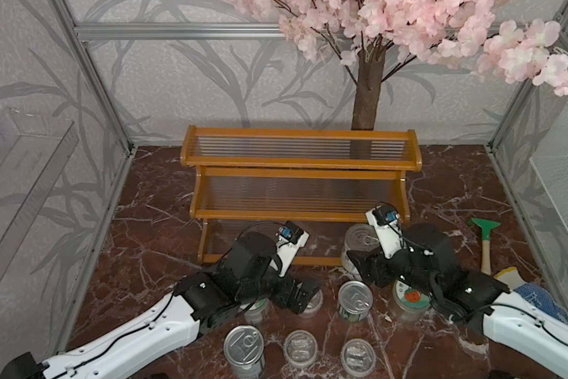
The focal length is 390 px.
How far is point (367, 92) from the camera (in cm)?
84.7
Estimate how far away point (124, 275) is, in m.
0.952
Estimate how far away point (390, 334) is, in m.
0.861
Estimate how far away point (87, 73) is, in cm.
102.8
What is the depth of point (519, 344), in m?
0.521
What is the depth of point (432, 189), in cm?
112.5
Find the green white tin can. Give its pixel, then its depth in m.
(244, 346), 0.735 m
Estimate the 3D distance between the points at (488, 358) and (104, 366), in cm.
76.0
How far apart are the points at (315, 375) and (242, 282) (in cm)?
35.6
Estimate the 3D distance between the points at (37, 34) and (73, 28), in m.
0.095
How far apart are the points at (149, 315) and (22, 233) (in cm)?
31.3
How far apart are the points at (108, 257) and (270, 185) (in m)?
0.464
